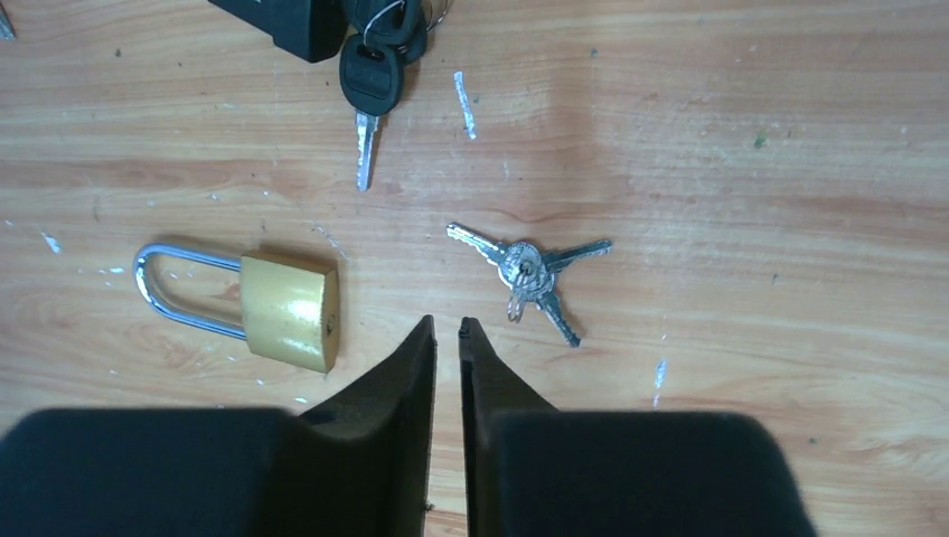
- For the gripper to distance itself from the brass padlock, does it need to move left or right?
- right
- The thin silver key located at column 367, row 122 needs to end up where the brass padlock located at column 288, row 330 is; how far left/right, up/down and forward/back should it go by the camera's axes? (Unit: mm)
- 47 mm left, then 90 mm down, then 38 mm forward
